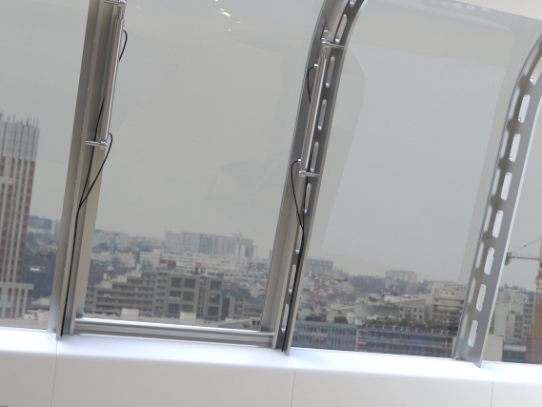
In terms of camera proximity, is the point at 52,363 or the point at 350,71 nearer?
the point at 52,363

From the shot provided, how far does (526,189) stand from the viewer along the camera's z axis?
6441 mm

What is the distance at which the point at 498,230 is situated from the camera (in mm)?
6434

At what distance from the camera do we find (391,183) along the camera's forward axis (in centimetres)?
619

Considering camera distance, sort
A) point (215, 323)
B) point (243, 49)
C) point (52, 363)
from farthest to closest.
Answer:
point (215, 323)
point (243, 49)
point (52, 363)

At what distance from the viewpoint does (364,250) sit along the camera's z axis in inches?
246

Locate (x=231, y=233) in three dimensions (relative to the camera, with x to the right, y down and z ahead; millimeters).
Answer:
(-271, 209, 6006)

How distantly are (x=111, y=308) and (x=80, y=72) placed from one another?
1.61m

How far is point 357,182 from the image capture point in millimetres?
6130

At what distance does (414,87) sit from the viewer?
239 inches

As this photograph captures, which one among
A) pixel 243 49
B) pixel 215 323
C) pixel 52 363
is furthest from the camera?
pixel 215 323

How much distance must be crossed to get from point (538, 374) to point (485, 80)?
91.1 inches

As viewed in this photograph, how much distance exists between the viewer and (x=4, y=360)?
208 inches

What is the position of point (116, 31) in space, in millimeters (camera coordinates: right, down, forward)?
(-928, -1039, 5264)

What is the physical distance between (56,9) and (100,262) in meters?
1.67

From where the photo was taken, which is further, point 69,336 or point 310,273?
point 310,273

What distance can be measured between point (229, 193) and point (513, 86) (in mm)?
2269

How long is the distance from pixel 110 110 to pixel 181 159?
665 millimetres

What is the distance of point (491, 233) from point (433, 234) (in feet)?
1.52

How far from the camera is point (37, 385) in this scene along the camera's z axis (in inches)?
210

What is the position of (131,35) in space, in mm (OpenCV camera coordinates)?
(-889, -1080, 5586)

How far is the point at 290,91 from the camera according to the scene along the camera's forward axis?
19.3ft

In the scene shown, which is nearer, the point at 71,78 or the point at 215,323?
the point at 71,78
